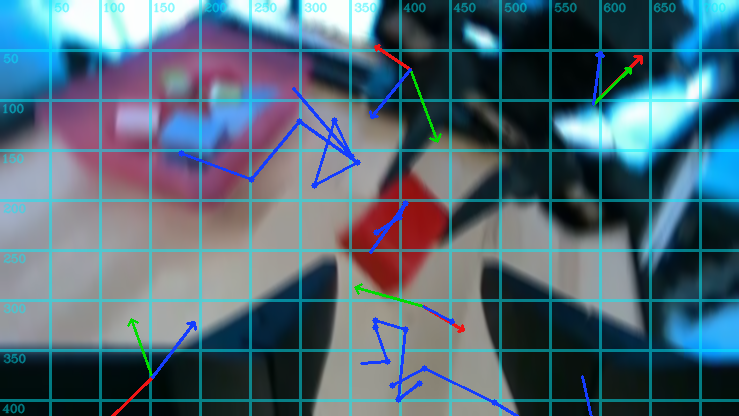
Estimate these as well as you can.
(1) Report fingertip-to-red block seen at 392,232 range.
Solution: 49 millimeters
